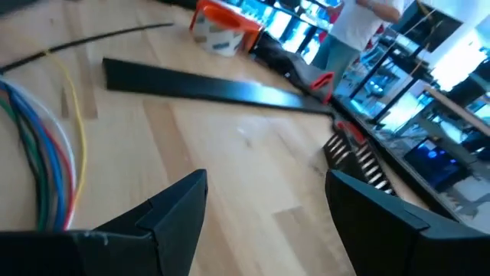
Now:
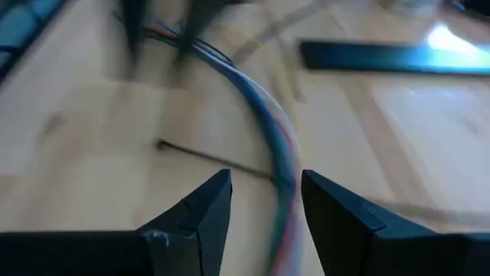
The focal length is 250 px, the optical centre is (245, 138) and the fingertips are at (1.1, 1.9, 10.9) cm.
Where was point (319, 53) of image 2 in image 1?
[126, 73]
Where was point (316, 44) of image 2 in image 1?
[122, 64]
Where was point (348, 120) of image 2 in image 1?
[146, 139]
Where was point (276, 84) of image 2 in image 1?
[64, 99]
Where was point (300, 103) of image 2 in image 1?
[94, 120]
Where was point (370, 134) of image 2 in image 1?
[166, 152]
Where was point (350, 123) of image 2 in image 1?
[147, 142]
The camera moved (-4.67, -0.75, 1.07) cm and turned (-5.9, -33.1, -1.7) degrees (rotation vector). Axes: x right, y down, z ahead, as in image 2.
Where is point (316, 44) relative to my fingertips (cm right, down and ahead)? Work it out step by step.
Same point in image 1: (122, 64)
Lens distortion: small
With the camera's turn undone = (122, 64) rotated by (5.9, 33.1, 1.7) degrees = (276, 42)
Shift in x = 276 - 316 = -40 px
Pixels from centre = 276 - 245 = 31 px
Depth = (focal length * move right - pixels from centre * move ahead) / shift = (250 * (-4.67) - 31 * 1.07) / (-40) = (-1167.5 - 33.17) / (-40) = -1200.67 / (-40) = 30.0 cm
Right of the camera = (x - centre x) * depth / focal length = (316 - 245) * 30.0 / 250 = 8.5 cm
Down from the camera = (y - centre y) * depth / focal length = (44 - 138) * 30.0 / 250 = -11.3 cm
From the fingertips = (right, down, depth) - fingertips = (8.5, -11.3, 30.0) - (1.1, 1.9, 10.9) = (7.4, -13.2, 19.1) cm
If I closed now, would that point be between the fingertips? no
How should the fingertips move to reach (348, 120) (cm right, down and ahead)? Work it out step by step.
Same point in image 1: (146, 139)
Lens distortion: small
With the camera's turn undone = (146, 139) rotated by (5.9, 33.1, 1.7) degrees = (296, 112)
Shift in x = 296 - 348 = -52 px
Pixels from centre = 296 - 245 = 51 px
Depth = (focal length * move right - pixels from centre * move ahead) / shift = (250 * (-4.67) - 51 * 1.07) / (-52) = (-1167.5 - 54.57) / (-52) = -1222.07 / (-52) = 23.5 cm
Right of the camera = (x - centre x) * depth / focal length = (348 - 245) * 23.5 / 250 = 9.7 cm
Down from the camera = (y - centre y) * depth / focal length = (120 - 138) * 23.5 / 250 = -1.7 cm
From the fingertips = (right, down, depth) - fingertips = (9.7, -1.7, 23.5) - (1.1, 1.9, 10.9) = (8.6, -3.6, 12.6) cm
If I closed now, would that point be between the fingertips? no
